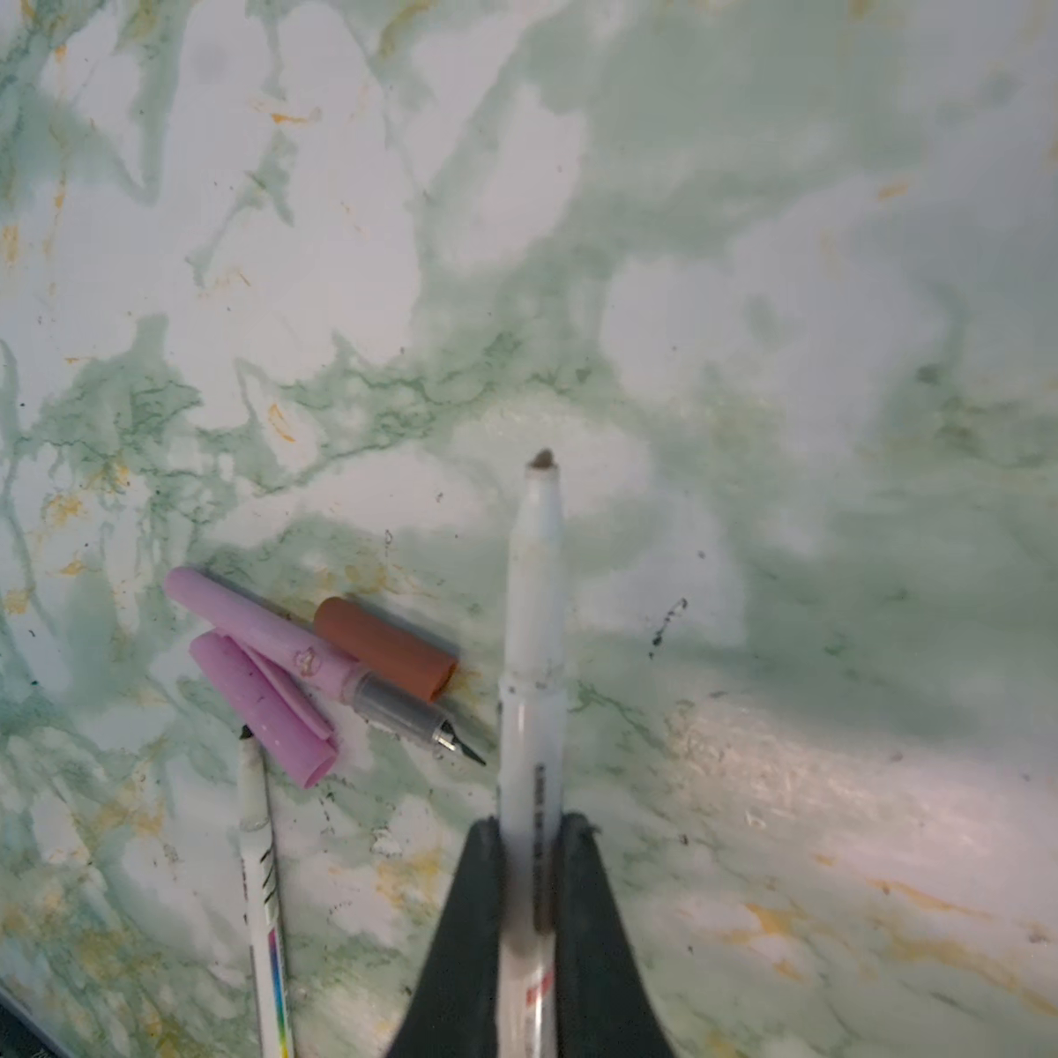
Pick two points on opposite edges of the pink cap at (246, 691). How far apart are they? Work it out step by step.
Actual size ≈ 5.7 cm
Edges: (196, 638), (324, 774)
Size in the image = √((324 - 196)² + (774 - 638)²) = 187 px
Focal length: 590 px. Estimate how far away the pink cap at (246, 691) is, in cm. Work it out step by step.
Distance from the camera = focal length · actual size / size in the image = 590 · 5.7 / 187 = 18.0 cm
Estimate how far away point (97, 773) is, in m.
0.255
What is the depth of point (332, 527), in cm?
16.4
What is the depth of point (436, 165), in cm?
13.1
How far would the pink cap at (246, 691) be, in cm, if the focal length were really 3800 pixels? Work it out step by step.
Distance from the camera = focal length · actual size / size in the image = 3800 · 5.7 / 187 = 115.8 cm
